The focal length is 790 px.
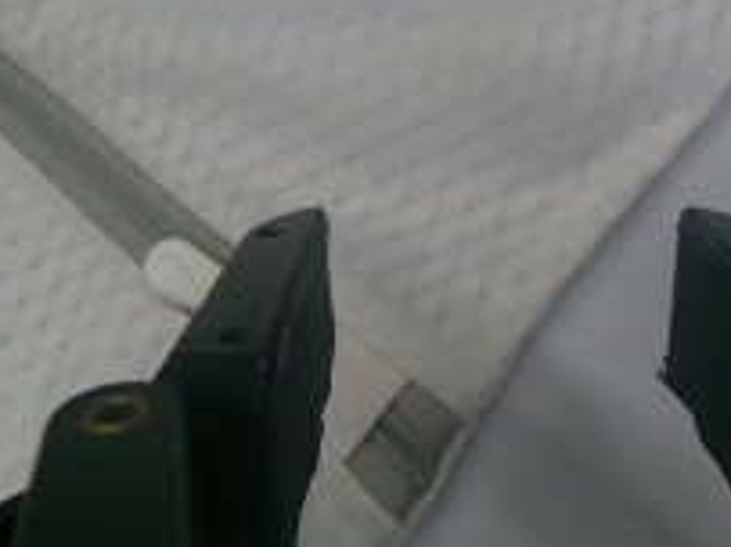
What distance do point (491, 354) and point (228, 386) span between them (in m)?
0.075

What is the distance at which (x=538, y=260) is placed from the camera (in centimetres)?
13.8

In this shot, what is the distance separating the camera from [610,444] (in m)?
0.128

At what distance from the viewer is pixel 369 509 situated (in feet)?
0.441

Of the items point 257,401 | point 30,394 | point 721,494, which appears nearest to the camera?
point 257,401

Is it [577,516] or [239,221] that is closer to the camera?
[577,516]

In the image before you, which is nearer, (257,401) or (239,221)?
(257,401)

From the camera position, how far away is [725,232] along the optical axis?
0.088 metres

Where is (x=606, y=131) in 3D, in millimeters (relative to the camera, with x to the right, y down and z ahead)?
(45, -27, 142)

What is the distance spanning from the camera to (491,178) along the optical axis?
0.143m

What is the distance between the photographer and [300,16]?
0.521 feet

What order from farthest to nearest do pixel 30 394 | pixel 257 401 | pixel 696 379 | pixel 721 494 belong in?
pixel 30 394 → pixel 721 494 → pixel 696 379 → pixel 257 401

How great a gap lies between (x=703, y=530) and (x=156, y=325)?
0.098 meters

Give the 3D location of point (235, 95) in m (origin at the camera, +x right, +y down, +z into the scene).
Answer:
(-0.026, -0.036, 0.156)

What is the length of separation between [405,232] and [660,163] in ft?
0.162

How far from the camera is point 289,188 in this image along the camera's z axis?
14.8 cm

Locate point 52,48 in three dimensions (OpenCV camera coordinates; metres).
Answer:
(-0.066, -0.048, 0.169)

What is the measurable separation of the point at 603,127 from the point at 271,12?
7.1cm

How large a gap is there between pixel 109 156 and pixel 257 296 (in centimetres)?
9.6

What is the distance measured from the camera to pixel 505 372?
5.34 inches

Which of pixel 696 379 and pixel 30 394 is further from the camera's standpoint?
pixel 30 394

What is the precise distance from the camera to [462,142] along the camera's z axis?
5.73 inches

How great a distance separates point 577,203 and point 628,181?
0.010 m
